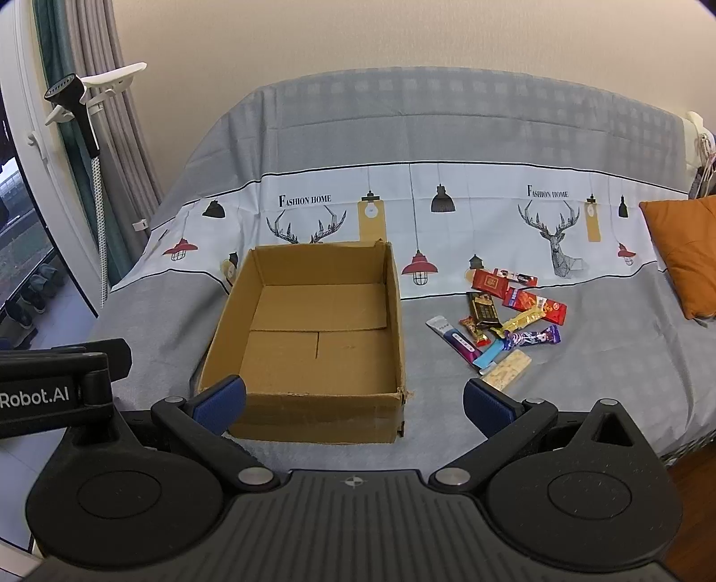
the spot at 457,313 farther than the spot at 236,330 by:
4 in
est. distance the spot at 538,414 to the spot at 236,330:
21 in
the spot at 331,486 camera distance:
2 in
real distance the spot at 331,486 to the spot at 182,354:
20 in
estimated depth of the spot at 375,155:
28 in
the spot at 250,109 or the spot at 538,414 in front:
The spot at 538,414
distance camera to the spot at 182,354:
18 in
